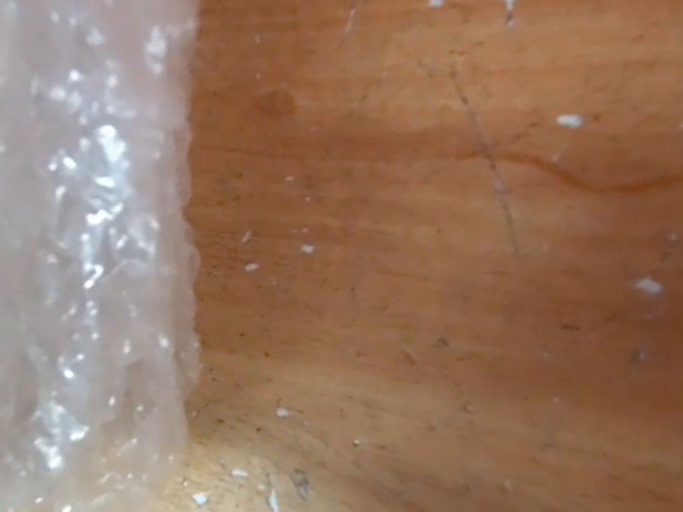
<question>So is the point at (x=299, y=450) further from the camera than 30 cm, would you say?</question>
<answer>Nope.</answer>
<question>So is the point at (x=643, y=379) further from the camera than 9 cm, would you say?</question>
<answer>Yep.</answer>
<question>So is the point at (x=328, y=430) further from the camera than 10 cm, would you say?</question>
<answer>Yep.</answer>
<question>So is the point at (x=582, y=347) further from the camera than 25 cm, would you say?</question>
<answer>Nope.</answer>
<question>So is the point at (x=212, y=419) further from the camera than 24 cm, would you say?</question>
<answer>Nope.</answer>
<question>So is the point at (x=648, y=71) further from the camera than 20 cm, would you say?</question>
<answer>Nope.</answer>
